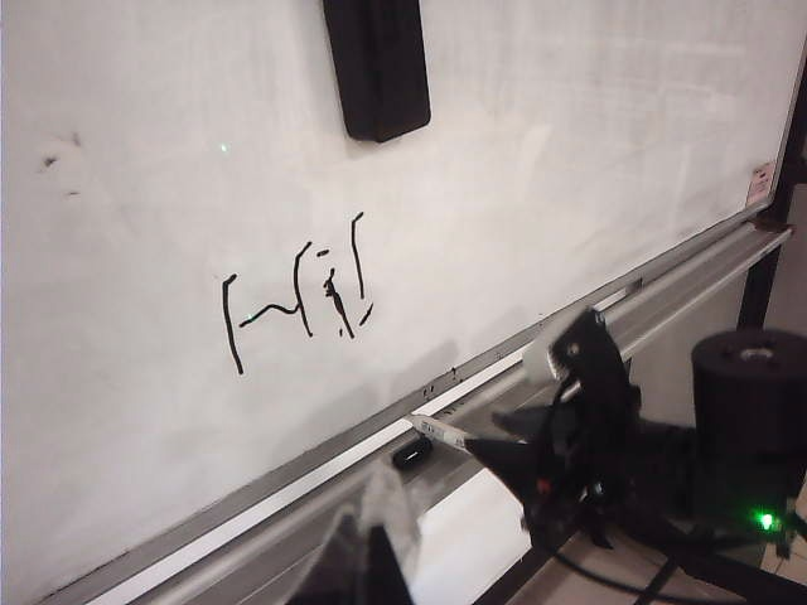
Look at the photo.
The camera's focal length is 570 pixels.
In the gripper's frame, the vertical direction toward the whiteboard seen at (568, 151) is up.
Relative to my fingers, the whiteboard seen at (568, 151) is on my right.
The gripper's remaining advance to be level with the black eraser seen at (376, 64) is 18.9 cm.
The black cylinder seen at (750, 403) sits 19.9 cm from the gripper's fingertips.
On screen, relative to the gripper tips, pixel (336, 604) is lower.
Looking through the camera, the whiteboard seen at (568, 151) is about 52.7 cm away.
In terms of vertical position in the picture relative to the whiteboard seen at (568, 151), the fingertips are further down.
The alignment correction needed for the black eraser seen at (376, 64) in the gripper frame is 1.0 cm to the left and 15.0 cm up.
